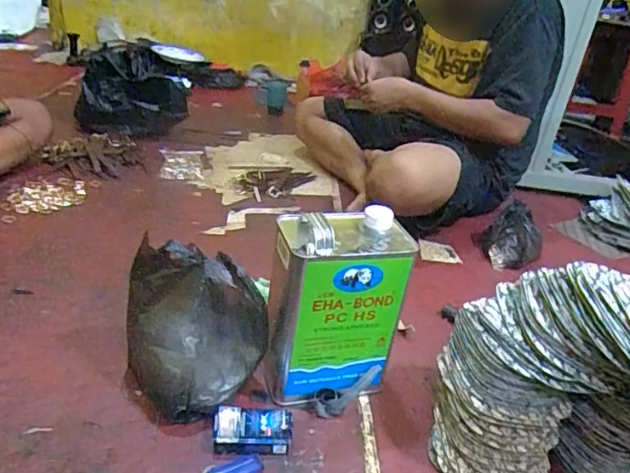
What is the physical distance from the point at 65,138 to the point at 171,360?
4.074ft

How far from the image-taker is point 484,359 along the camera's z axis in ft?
2.106

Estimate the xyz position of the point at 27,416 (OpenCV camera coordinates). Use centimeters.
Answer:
(-37.0, 23.2, 68.7)

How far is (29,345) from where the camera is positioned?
82.2 centimetres

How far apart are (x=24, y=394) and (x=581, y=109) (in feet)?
8.279

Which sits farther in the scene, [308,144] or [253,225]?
[308,144]

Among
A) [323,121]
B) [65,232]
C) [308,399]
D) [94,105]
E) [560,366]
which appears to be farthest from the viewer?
[94,105]

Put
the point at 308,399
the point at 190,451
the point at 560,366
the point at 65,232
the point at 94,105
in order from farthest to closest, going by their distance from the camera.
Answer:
the point at 94,105, the point at 65,232, the point at 308,399, the point at 190,451, the point at 560,366

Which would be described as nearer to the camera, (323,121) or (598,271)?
(598,271)

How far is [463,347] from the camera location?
0.681m

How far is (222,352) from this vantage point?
0.717m

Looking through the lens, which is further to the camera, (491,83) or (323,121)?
(323,121)

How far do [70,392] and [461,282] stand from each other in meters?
0.794

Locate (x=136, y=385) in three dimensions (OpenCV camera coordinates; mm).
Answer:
(-249, 209, 745)

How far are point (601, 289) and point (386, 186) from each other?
24.87 inches

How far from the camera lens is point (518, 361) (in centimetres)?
60.6

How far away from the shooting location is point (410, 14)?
2.514 metres

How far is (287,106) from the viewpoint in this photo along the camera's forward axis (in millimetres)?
2263

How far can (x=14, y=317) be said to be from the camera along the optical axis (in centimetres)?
89.0

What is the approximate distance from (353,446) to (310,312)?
0.191 meters

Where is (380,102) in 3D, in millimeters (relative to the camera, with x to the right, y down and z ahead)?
(173, -351, 1396)

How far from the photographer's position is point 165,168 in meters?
1.562

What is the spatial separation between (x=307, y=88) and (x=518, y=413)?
7.145 feet
